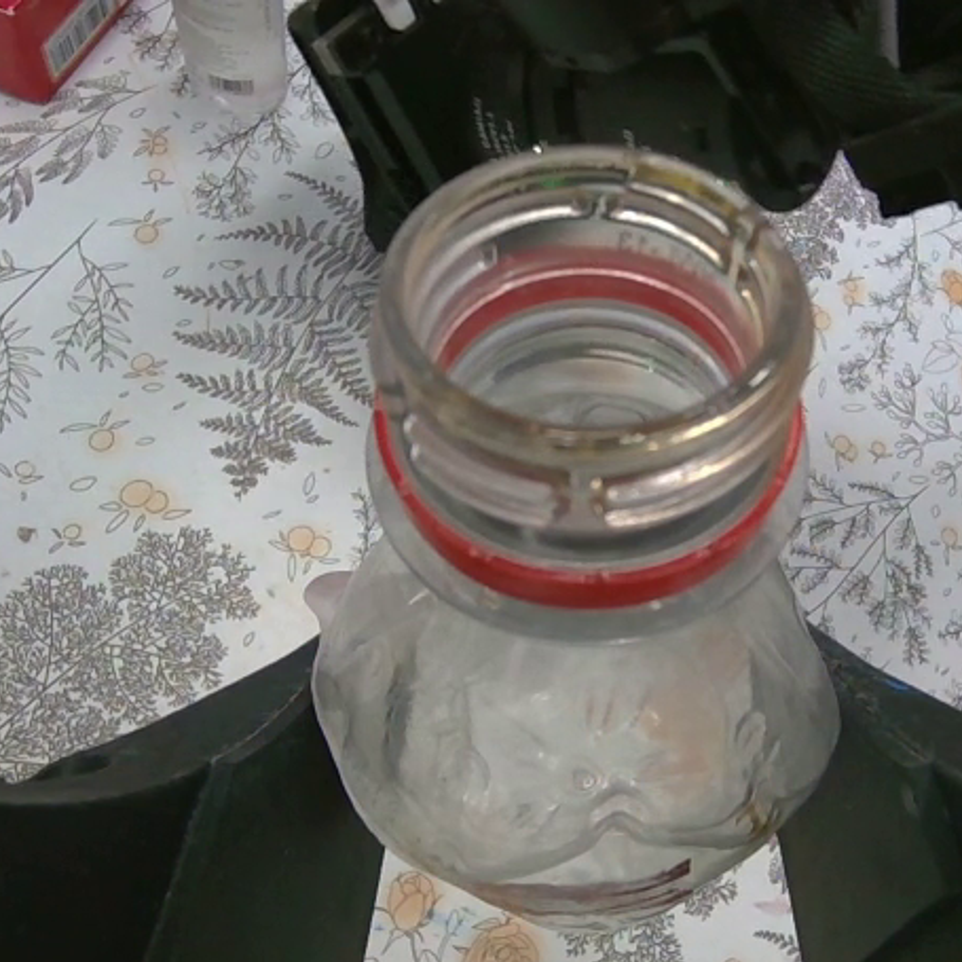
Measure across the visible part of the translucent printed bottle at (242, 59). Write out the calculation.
Physical span ≈ 3.8 cm
Opposite edges: (185, 59), (286, 59)
Span in pixels = 286 − 185 = 101 px
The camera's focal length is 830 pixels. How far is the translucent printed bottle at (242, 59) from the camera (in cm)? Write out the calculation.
Distance from the camera = focal length × physical span / span in pixels = 830 × 3.8 / 101 = 31.2 cm
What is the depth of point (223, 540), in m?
0.30
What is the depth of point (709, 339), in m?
0.09
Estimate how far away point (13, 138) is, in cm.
32.1
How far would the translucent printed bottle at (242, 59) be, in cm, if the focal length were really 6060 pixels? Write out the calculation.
Distance from the camera = focal length × physical span / span in pixels = 6060 × 3.8 / 101 = 228.0 cm
